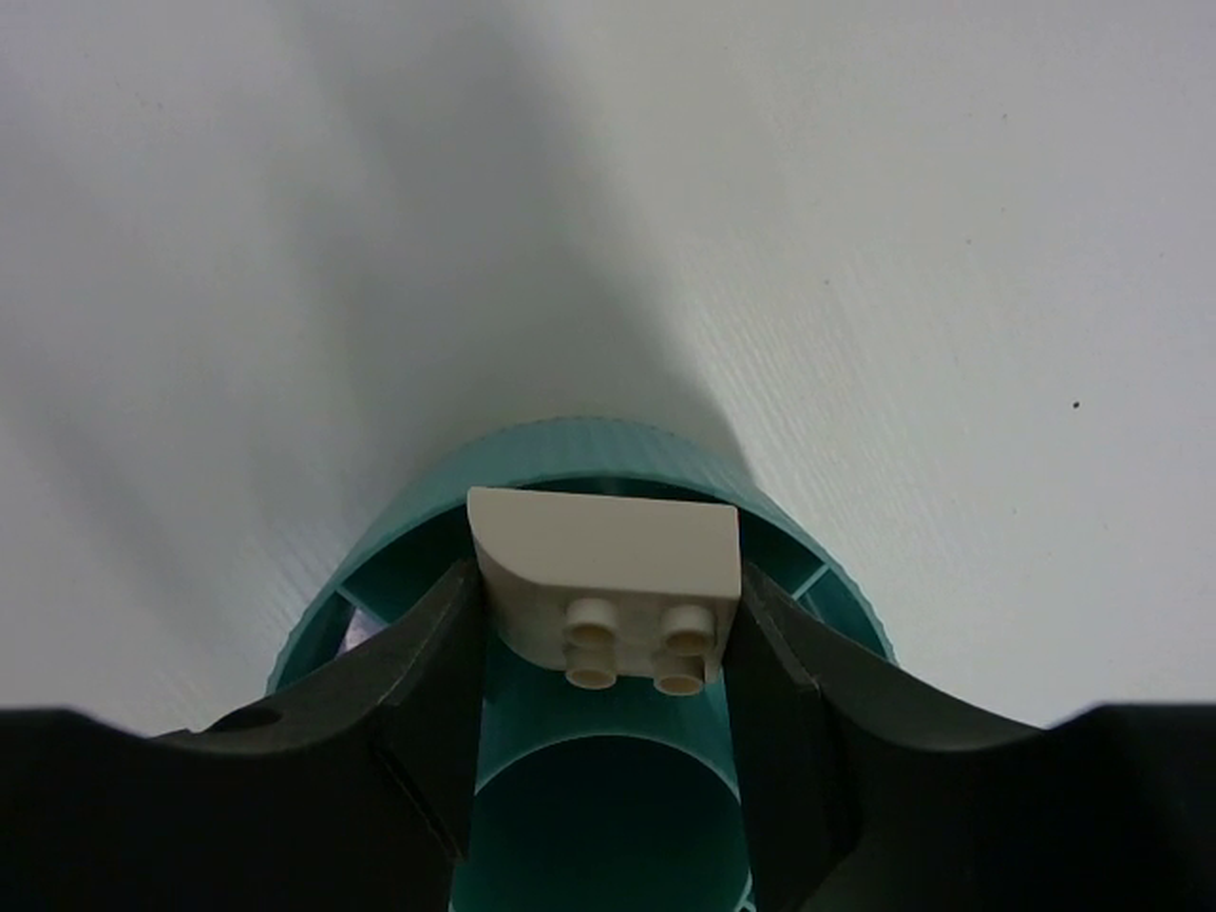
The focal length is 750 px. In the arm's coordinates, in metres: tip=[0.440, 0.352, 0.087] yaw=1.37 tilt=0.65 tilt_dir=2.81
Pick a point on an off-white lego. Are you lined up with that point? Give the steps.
Off-white lego: pixel (605, 588)
Spot straight below the gripper: (607, 573)
Gap right in the image ~ -0.003 m
Gap up in the image ~ 0.008 m
Image right, in the arm's axes = (cos(yaw), sin(yaw)) = (cos(1.37), sin(1.37)) = (0.199, 0.980)
Image up, in the arm's axes = (-sin(yaw), cos(yaw)) = (-0.980, 0.199)
Move = gap right * image right + gap up * image up = -0.003 * (0.199, 0.980) + 0.008 * (-0.980, 0.199) = (-0.008, -0.001) m
New position = tip + move = (0.440, 0.352) + (-0.008, -0.001) = (0.432, 0.351) m
Length of the move = sqrt((-0.008)**2 + (-0.001)**2) = 0.008 m
Lined up (within 0.02 m)? 0.008 < 0.02, so yes
